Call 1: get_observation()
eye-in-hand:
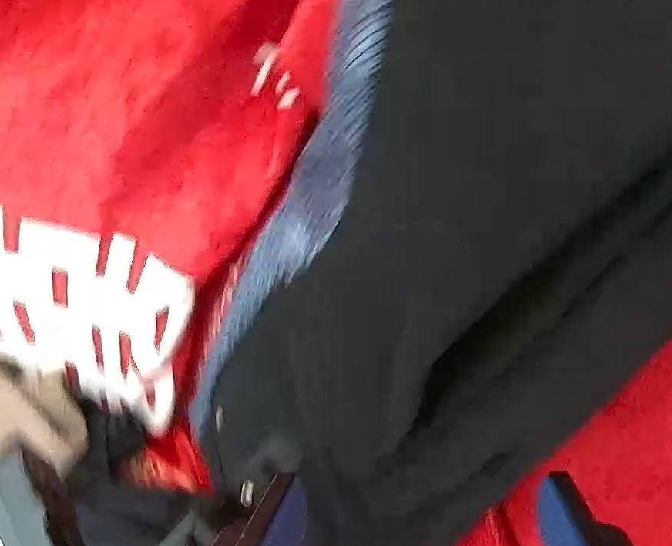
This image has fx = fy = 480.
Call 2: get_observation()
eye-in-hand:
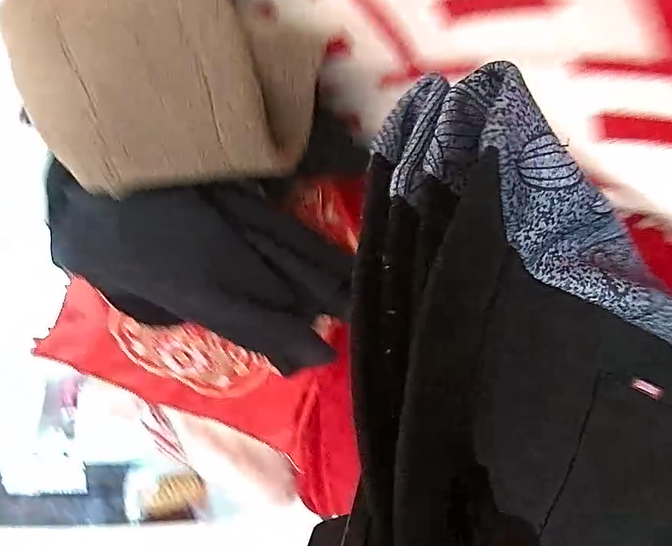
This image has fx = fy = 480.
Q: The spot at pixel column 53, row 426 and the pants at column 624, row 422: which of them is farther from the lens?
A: The spot at pixel column 53, row 426
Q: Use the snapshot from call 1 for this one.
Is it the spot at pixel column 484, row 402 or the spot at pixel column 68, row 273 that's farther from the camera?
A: The spot at pixel column 68, row 273
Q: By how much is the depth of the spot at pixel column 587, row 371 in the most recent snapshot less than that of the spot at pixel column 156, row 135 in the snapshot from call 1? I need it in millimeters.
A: 150 mm
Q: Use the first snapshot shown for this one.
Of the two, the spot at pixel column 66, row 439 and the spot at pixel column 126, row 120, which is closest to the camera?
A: The spot at pixel column 126, row 120
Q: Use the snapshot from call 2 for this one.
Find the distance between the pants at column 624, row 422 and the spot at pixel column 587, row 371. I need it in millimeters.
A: 27 mm
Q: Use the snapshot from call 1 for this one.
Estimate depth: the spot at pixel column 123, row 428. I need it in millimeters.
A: 625 mm
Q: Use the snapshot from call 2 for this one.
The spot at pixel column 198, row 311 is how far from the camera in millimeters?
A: 445 mm
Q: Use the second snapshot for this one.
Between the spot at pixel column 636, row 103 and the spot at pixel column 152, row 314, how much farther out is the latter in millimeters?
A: 282 mm
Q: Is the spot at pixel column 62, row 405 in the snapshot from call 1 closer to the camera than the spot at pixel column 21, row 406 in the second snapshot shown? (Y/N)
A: Y
